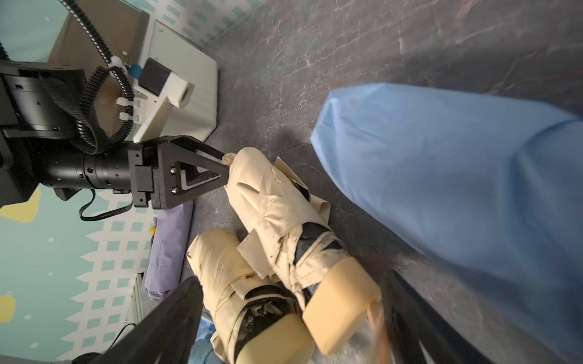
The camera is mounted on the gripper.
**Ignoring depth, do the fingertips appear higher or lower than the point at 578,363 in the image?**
The fingertips are higher in the image.

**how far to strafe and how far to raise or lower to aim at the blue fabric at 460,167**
7.0 cm to the right and 5.4 cm up, roughly.

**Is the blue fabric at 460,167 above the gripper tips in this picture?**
Yes.

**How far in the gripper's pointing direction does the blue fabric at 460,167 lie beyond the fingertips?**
I'd say 1.3 cm.

